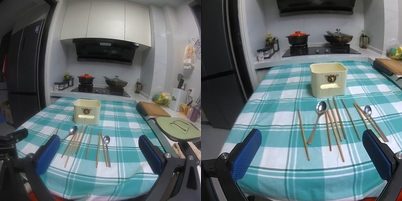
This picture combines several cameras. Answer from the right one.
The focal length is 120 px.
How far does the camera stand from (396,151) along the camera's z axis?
0.254 m

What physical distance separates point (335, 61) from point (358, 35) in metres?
0.758

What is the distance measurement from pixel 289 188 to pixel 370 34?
155.0cm

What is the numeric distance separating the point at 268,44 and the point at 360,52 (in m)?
0.989

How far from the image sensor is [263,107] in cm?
52.8

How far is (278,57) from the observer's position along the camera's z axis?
3.463ft

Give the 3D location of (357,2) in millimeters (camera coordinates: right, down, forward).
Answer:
(672, -1237, 1012)

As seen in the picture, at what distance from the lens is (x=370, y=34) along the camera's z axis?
1090mm

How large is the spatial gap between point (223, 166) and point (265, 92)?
59.6 cm

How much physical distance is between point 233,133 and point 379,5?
1.513 metres

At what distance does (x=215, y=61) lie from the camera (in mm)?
899

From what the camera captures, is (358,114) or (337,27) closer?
(358,114)

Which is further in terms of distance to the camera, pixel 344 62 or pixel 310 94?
pixel 344 62

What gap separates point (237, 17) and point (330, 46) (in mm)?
1005

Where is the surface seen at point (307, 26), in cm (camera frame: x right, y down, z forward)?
(5.3, -89.1, 126.8)

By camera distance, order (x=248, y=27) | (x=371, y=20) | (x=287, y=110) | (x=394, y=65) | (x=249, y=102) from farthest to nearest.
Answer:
1. (x=371, y=20)
2. (x=248, y=27)
3. (x=394, y=65)
4. (x=249, y=102)
5. (x=287, y=110)

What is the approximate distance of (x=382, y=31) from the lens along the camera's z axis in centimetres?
84.1

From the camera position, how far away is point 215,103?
1172 millimetres

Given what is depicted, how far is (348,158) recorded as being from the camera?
0.931ft

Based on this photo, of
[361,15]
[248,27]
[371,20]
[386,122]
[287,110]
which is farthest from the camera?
[361,15]

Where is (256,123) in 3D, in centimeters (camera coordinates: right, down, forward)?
(-17.6, 8.9, 44.4)

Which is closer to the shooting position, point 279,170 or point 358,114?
point 279,170

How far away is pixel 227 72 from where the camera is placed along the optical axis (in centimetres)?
96.2
